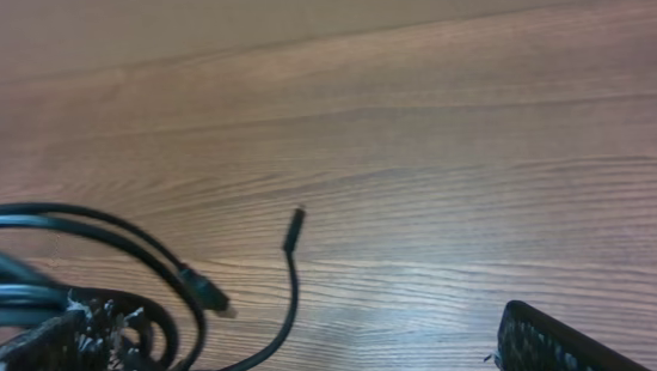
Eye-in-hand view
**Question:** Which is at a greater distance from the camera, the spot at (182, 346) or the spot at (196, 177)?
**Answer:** the spot at (196, 177)

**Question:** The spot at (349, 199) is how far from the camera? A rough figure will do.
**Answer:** 49 centimeters

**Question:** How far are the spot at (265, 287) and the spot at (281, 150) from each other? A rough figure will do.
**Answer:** 19 centimeters

